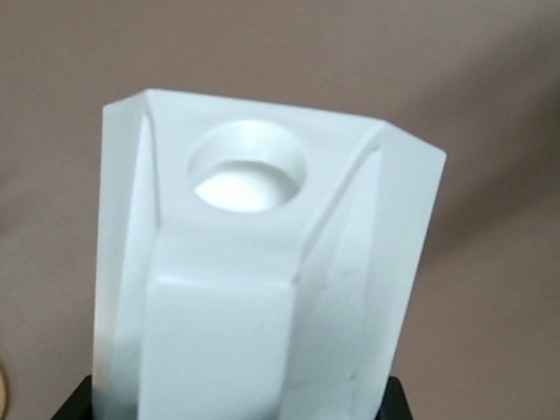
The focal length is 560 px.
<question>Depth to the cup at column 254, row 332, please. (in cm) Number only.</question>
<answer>9.4</answer>
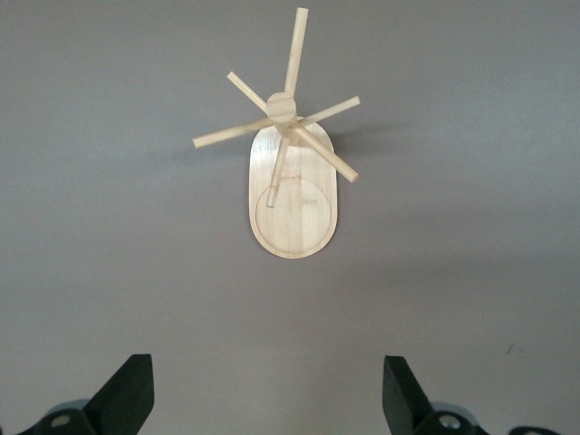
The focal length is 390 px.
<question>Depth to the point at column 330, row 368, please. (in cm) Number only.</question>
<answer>65.2</answer>
